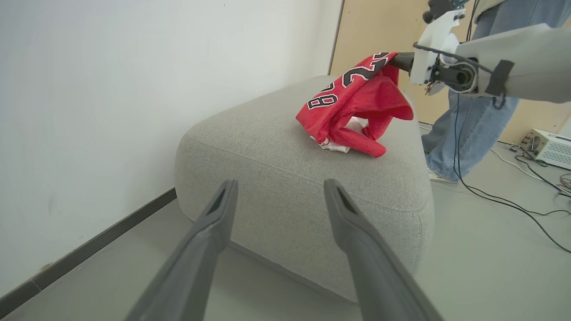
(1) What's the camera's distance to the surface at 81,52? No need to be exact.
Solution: 43 cm
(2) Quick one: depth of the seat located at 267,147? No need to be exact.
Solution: 44 cm
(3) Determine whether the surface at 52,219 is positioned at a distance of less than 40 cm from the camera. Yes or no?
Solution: no
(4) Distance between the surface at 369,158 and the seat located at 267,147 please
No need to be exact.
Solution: 20 cm
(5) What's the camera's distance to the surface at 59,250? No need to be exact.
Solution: 51 cm
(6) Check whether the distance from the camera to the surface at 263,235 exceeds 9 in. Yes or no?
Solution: yes
